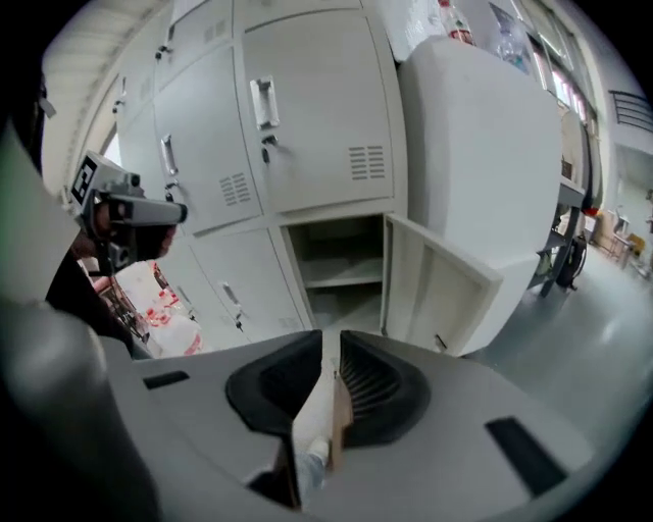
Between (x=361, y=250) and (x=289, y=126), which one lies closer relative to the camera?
(x=289, y=126)

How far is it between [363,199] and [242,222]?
0.289 m

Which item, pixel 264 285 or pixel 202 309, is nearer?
pixel 264 285

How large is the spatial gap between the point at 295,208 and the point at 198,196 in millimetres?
262

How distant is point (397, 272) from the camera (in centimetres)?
36.0

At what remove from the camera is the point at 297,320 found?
50.6 centimetres

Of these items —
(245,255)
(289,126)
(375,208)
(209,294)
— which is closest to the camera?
(289,126)

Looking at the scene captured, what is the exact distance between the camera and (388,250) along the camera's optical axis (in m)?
0.362

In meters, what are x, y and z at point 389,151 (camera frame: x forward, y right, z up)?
(0.255, 0.119, 0.208)

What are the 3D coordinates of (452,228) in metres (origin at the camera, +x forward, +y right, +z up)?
(0.265, 0.256, 0.059)

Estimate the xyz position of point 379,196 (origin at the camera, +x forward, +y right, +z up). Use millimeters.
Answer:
(300, 106, 128)

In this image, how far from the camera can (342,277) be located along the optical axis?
489 mm

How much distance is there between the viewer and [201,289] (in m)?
0.464

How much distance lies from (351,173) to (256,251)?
0.295 meters

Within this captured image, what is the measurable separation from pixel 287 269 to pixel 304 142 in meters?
0.303

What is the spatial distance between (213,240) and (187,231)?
4.00 inches

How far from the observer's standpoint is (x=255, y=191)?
30.8 centimetres

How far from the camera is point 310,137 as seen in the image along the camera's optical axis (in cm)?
24.4

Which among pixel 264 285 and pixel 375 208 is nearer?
pixel 375 208

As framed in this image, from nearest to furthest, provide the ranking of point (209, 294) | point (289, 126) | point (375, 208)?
point (289, 126), point (375, 208), point (209, 294)

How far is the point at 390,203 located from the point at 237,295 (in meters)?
0.524

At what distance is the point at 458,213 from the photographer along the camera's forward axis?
24.8 centimetres

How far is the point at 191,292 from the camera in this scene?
475mm
